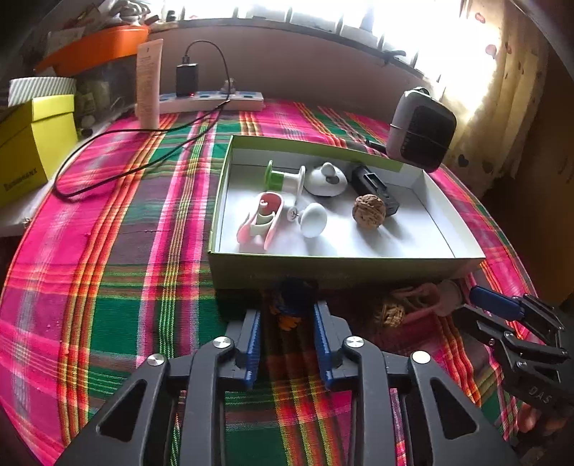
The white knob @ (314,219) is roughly 2.5 cm across.
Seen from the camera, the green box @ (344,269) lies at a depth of 12.3 cm.
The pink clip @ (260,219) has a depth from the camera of 15.4 cm.
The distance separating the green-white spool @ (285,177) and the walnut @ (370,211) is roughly 7.4 cm.
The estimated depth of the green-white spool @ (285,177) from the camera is 17.2 cm.
